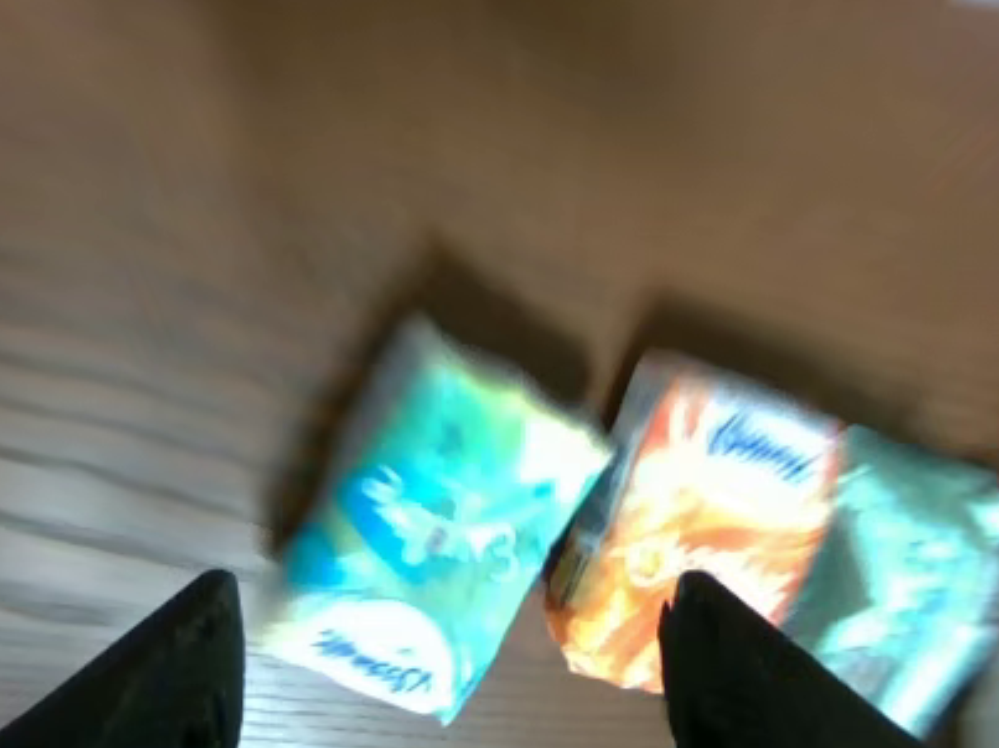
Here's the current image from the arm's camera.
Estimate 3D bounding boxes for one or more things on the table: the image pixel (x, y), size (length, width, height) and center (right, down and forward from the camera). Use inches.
1. teal snack packet: [452, 486]; [3.0, 2.0, 1.3]; [-0.7, 1.2, 7.3] in

